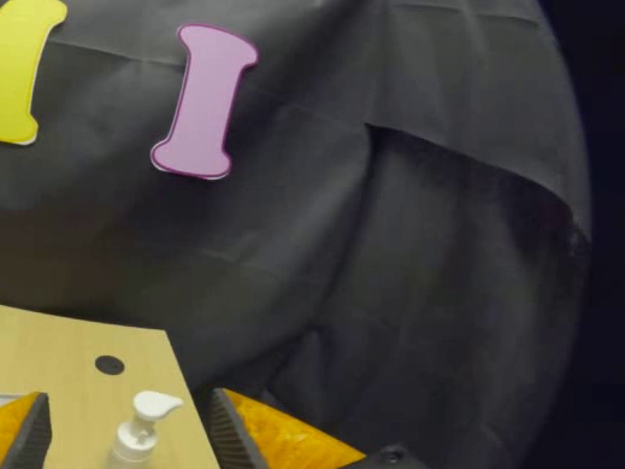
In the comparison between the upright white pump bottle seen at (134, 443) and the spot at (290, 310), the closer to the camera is the upright white pump bottle seen at (134, 443).
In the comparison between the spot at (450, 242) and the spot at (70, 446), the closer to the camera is the spot at (70, 446).
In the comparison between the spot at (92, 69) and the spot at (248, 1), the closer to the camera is the spot at (92, 69).
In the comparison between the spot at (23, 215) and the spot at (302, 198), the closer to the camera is the spot at (23, 215).
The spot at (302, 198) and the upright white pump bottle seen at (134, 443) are 73.5 centimeters apart.
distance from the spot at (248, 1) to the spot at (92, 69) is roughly 38.5 centimeters
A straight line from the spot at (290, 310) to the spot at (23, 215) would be 71.2 centimeters long.
